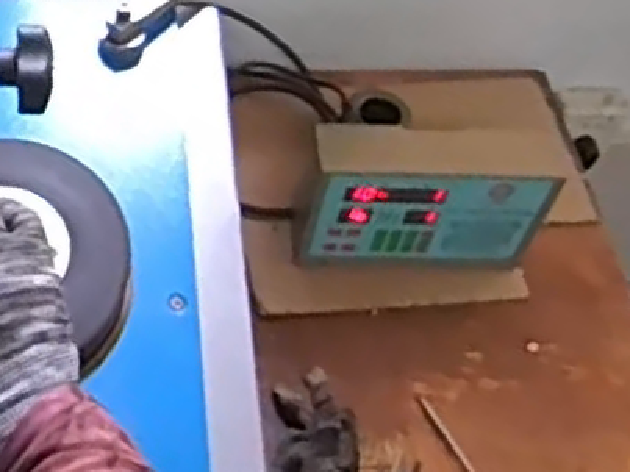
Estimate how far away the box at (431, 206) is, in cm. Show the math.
Edges: (306, 190), (557, 197)
Real size ≈ 24.0 cm
Apparent size = √((557 - 306)² + (197 - 190)²) = 251 px
Focal length ≈ 1070 px
Depth = focal length × real size / apparent size = 1070 × 24.0 / 251 = 102.3 cm
